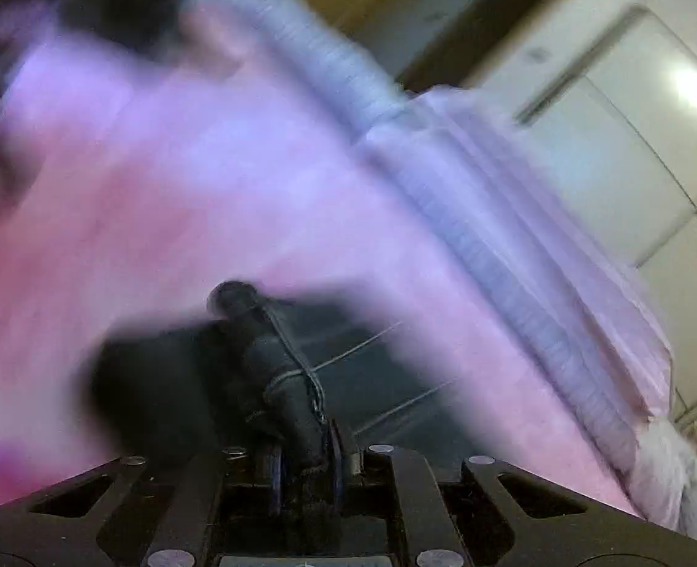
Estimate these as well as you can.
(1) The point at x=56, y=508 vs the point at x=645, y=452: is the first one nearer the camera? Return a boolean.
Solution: true
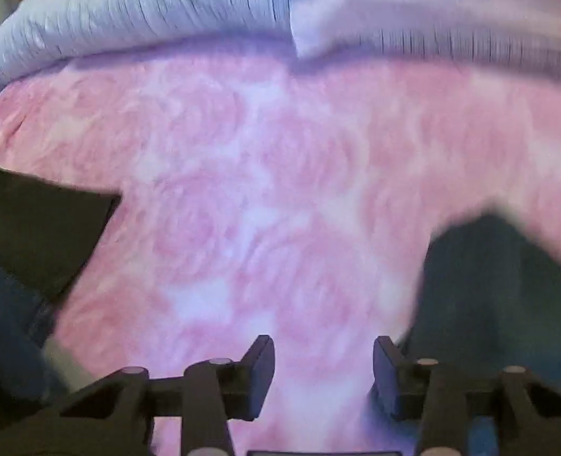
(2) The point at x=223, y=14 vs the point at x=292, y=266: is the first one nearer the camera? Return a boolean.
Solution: false
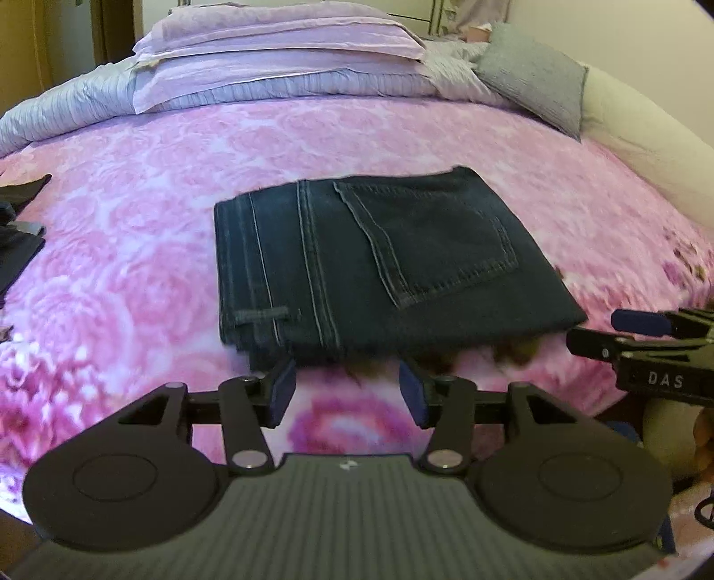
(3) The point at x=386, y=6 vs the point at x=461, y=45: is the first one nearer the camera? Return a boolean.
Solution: false
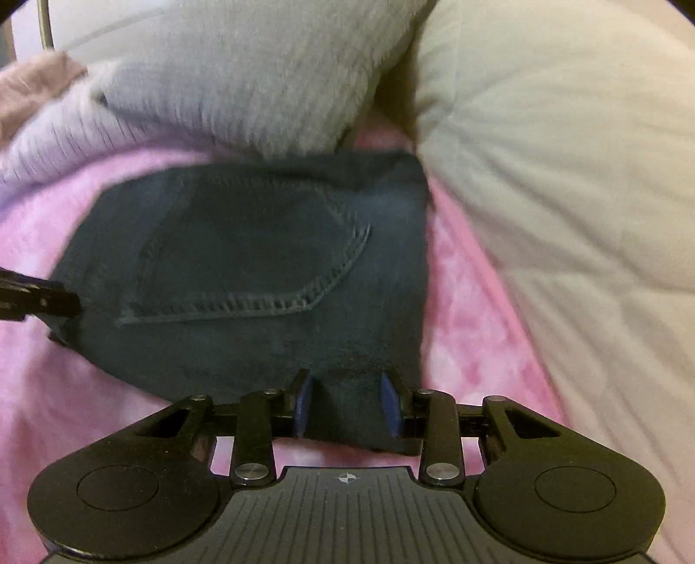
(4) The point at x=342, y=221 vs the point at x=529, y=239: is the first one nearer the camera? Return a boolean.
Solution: false
